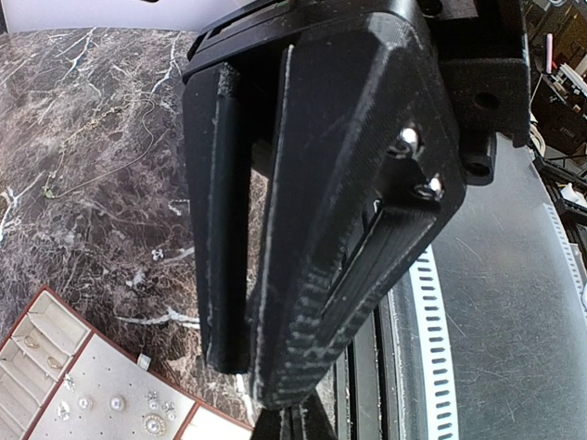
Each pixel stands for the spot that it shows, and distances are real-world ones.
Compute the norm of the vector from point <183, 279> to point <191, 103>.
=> 0.204 metres
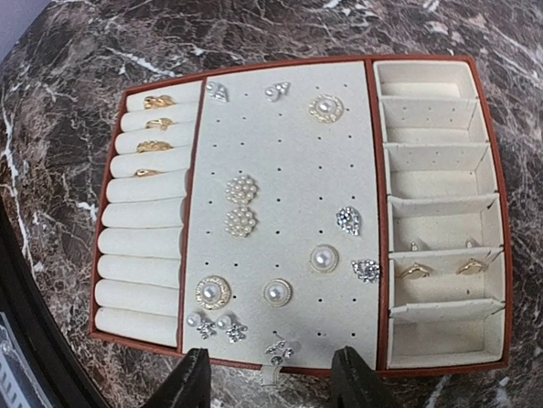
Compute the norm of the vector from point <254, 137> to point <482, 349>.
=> 0.155 metres
